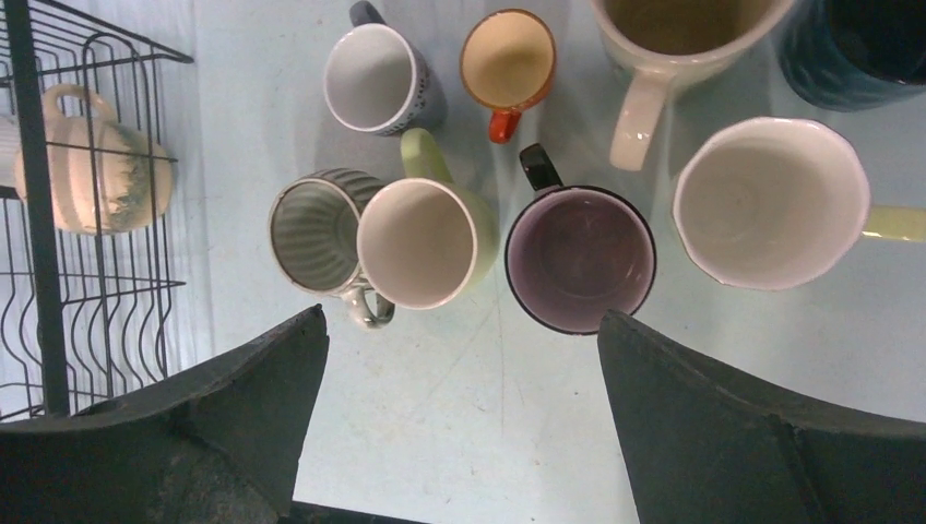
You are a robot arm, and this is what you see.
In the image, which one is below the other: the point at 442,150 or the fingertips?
In the image, the fingertips are below the point at 442,150.
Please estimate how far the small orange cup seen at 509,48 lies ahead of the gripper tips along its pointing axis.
The approach depth from the fingertips to the small orange cup seen at 509,48 is about 9.1 in.
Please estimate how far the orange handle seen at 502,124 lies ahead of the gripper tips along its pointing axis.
The approach depth from the fingertips to the orange handle seen at 502,124 is about 7.6 in.
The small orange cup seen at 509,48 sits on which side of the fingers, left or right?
Relative to the gripper, the small orange cup seen at 509,48 is on the right.
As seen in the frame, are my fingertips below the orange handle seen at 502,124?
Yes.
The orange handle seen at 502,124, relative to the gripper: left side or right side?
For alignment with the orange handle seen at 502,124, the direction of travel is right.
